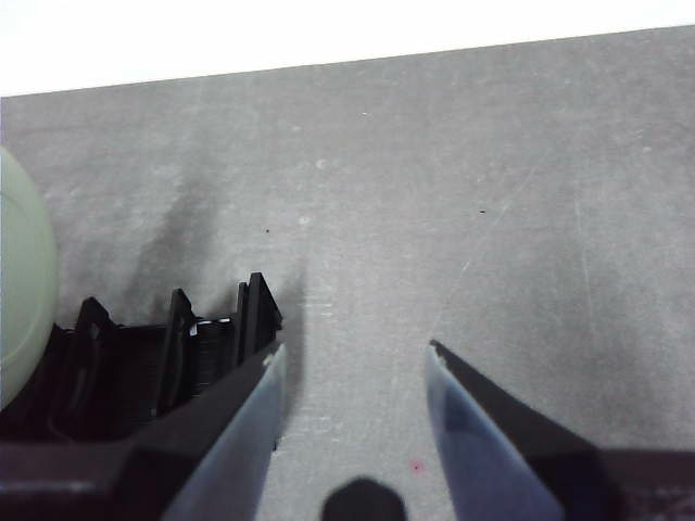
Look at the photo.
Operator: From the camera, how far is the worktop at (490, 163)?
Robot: About 21.0 inches
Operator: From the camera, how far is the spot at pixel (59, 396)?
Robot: About 13.6 inches
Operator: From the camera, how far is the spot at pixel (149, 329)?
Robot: About 17.0 inches
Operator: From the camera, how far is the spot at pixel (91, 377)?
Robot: About 15.8 inches
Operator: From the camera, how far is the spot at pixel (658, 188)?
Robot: About 19.4 inches
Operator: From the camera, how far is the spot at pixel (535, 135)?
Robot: About 21.7 inches
